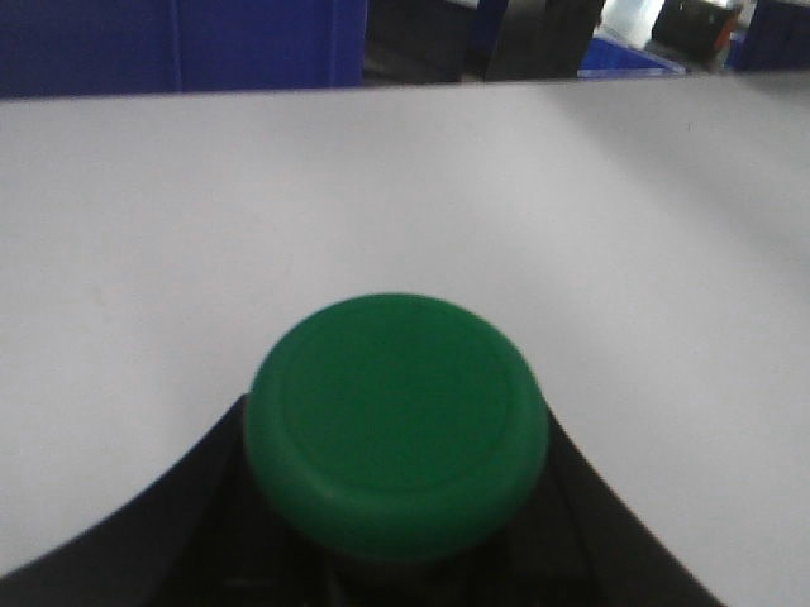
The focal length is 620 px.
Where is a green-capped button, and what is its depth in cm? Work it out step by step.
Pixel: (398, 424)
Endpoints: (246, 428), (547, 428)
Span in the image = 547 - 246 = 301 px
True span ≈ 3.6 cm
Distance from the camera = focal length × true span / span in the image = 620 × 3.6 / 301 = 7.4 cm
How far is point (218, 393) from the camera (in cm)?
18.7
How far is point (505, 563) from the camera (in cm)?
7.2
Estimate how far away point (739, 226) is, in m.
0.328
